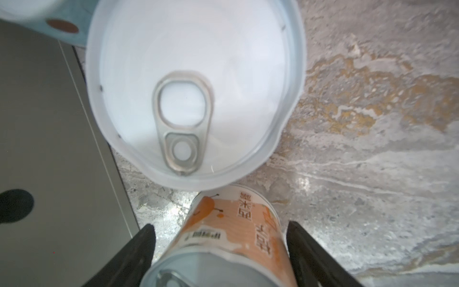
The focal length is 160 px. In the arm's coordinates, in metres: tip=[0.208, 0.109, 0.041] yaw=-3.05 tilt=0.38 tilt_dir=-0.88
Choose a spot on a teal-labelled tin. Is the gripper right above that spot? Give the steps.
Teal-labelled tin: at (59, 18)
Where the gripper would land: (225, 203)
Gap right in the picture ≈ -0.055 m
Gap up in the picture ≈ 0.099 m
Picture right, in the arm's axes = (cos(yaw), sin(yaw)) = (cos(-3.05), sin(-3.05)) = (-0.996, -0.091)
Picture up, in the arm's axes = (-sin(yaw), cos(yaw)) = (0.091, -0.996)
Move = gap right · picture right + gap up · picture up = -0.055 · (-0.996, -0.091) + 0.099 · (0.091, -0.996) = (0.064, -0.094) m
Target = tip + move = (0.208, 0.109) + (0.064, -0.094) = (0.272, 0.015) m
Distance to move = √(0.064² + (-0.094)²) = 0.114 m
Lined up (within 0.02 m)? 0.114 ≥ 0.02, so no
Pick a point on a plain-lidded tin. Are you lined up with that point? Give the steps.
Plain-lidded tin: at (166, 50)
Where the gripper would land: (225, 203)
Gap right in the picture ≈ -0.009 m
Gap up in the picture ≈ 0.084 m
Picture right, in the arm's axes = (cos(yaw), sin(yaw)) = (cos(-3.05), sin(-3.05)) = (-0.996, -0.091)
Picture up, in the arm's axes = (-sin(yaw), cos(yaw)) = (0.091, -0.996)
Move = gap right · picture right + gap up · picture up = -0.009 · (-0.996, -0.091) + 0.084 · (0.091, -0.996) = (0.017, -0.083) m
Target = tip + move = (0.208, 0.109) + (0.017, -0.083) = (0.225, 0.026) m
Distance to move = √(0.017² + (-0.083)²) = 0.085 m
Lined up (within 0.02 m)? 0.085 ≥ 0.02, so no
